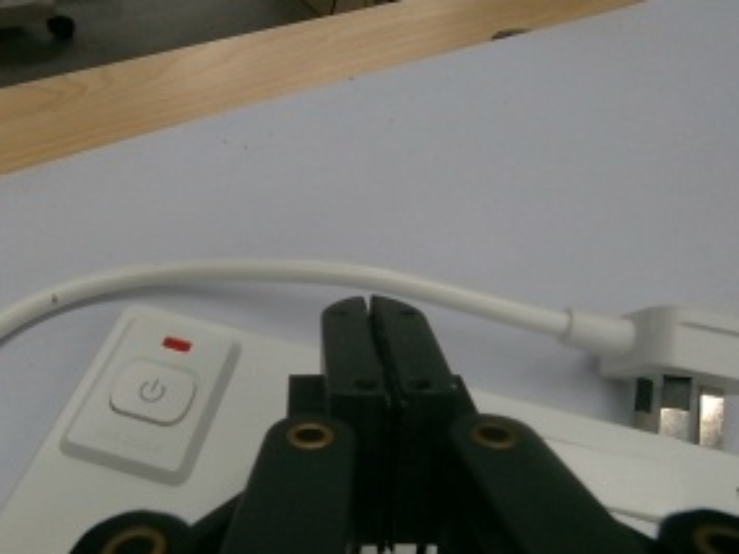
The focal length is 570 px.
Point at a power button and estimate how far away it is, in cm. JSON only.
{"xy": [154, 386], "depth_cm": 12.8}
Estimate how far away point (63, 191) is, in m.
0.21
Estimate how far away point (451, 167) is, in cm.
23.0
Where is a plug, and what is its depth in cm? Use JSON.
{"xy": [706, 357], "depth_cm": 13.8}
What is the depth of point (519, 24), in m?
0.36
